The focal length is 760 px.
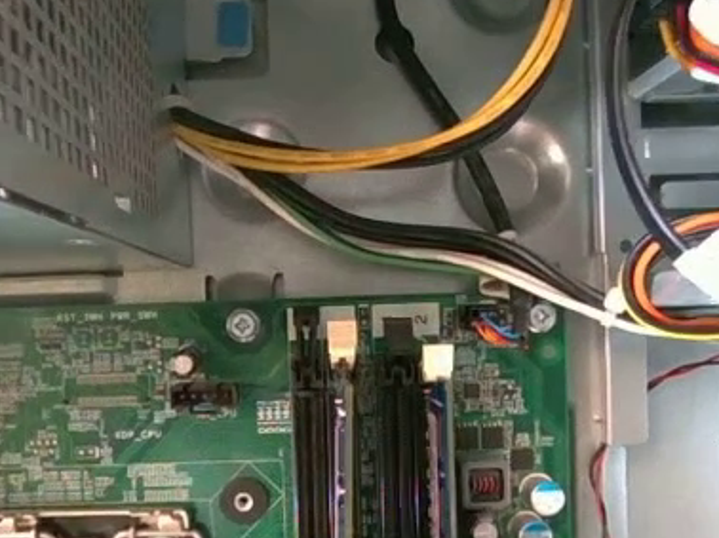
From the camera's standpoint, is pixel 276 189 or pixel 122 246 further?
pixel 276 189

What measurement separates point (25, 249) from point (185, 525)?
0.275 feet

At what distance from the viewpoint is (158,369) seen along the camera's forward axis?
0.181 metres

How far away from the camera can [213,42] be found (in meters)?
0.196

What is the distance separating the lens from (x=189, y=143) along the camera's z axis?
0.570 feet

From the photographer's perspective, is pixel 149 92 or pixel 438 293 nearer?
pixel 149 92

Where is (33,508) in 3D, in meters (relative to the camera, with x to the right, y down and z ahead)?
(-0.080, 0.059, 0.176)

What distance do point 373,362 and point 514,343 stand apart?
0.035 m

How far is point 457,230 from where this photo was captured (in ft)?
0.609

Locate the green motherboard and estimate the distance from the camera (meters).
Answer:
[73,422], 0.178 meters

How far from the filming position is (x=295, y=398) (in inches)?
6.95

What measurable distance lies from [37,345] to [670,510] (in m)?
0.170

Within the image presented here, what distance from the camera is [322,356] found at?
0.576 feet

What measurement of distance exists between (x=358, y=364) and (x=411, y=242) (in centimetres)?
3.2

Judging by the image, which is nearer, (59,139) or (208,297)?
(59,139)

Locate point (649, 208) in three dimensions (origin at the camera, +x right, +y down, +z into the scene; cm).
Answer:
(4.8, -1.0, 13.1)

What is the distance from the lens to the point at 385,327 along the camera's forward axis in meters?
0.179

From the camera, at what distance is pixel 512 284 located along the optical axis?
18.1 cm
